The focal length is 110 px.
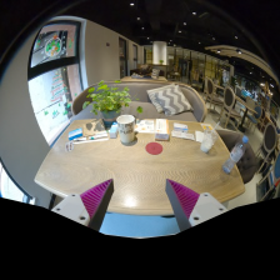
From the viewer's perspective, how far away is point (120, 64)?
3351 mm

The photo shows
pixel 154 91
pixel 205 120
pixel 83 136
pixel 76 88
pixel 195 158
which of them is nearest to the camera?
pixel 195 158

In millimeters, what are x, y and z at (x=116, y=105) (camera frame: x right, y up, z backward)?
(-151, 214, -660)

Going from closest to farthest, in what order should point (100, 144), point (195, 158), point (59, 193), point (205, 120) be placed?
1. point (59, 193)
2. point (195, 158)
3. point (100, 144)
4. point (205, 120)

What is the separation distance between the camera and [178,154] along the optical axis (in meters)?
0.527

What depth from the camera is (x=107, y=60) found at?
2101mm

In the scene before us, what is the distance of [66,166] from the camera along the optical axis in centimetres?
45.0

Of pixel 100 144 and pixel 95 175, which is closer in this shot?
pixel 95 175

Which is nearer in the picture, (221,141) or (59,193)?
(59,193)

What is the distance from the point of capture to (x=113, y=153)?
21.04 inches

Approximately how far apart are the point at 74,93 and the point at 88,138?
142.5cm

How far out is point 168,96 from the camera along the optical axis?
4.291ft

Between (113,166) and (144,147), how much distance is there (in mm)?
188

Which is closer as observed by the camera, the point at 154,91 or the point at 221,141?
the point at 221,141

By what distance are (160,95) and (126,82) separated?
0.587m

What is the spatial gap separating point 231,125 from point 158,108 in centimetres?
242.2

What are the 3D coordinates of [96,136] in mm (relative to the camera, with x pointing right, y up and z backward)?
(-266, 16, -627)

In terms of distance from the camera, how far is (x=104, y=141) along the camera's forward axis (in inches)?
23.64

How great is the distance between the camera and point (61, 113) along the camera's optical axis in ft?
4.119

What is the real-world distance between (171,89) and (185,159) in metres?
1.169

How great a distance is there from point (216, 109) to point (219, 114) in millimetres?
421

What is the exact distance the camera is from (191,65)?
4547 mm

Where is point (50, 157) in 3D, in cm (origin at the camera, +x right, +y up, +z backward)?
(-55.5, -10.8, -49.0)
